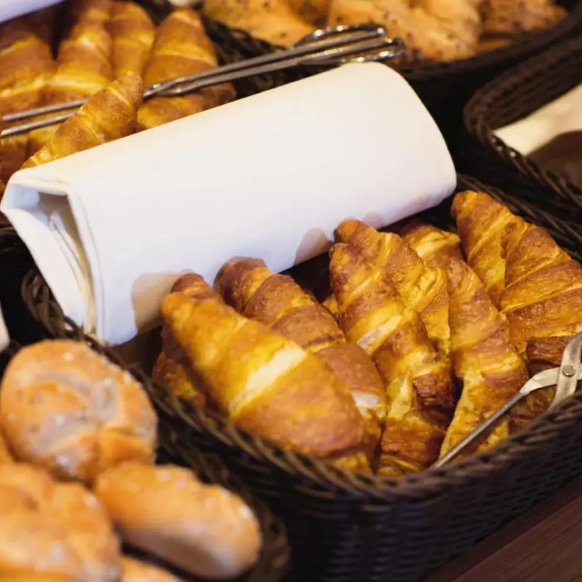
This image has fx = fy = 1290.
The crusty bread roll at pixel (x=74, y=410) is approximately nine centimetres in width.
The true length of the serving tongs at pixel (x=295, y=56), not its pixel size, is thirty-three centimetres.
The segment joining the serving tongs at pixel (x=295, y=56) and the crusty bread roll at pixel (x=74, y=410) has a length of forty-nine centimetres.
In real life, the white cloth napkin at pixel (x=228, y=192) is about twenty-eight centimetres long.
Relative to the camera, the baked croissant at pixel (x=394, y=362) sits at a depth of eighty-two centimetres.
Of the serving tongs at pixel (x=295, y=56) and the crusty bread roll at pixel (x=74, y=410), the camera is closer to the crusty bread roll.
